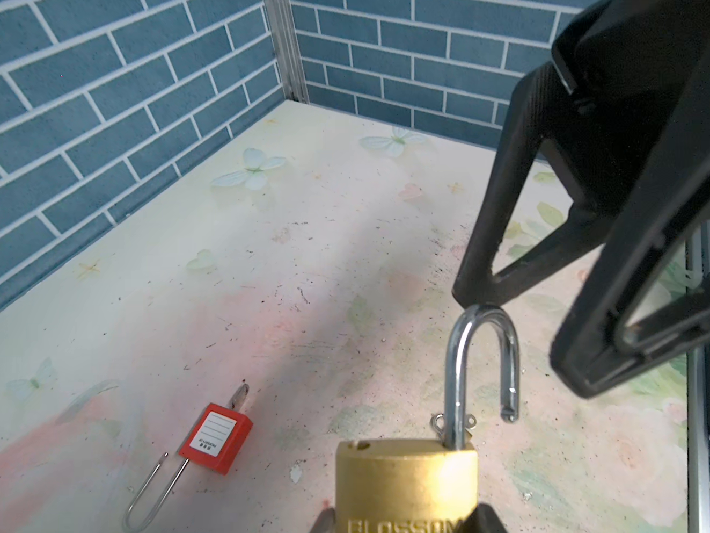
Operator: Camera-to-brass padlock near (407, 491) range (cm)? Just the number.
Robot: 7.9
Operator: How far is the spot at (344, 172) from me, looking through this camera (cm)? Just the number.
Robot: 59.5
Operator: Are the camera and the spot at (174, 308) less than 70 centimeters apart? Reply YES or NO.
Robot: YES.
Operator: Which is closer: the spot at (152, 336), the spot at (108, 212)?
Robot: spot at (152, 336)
Operator: I want to know how far the spot at (337, 396) is from the camera. Give it in cm. Just the number.
Robot: 34.5
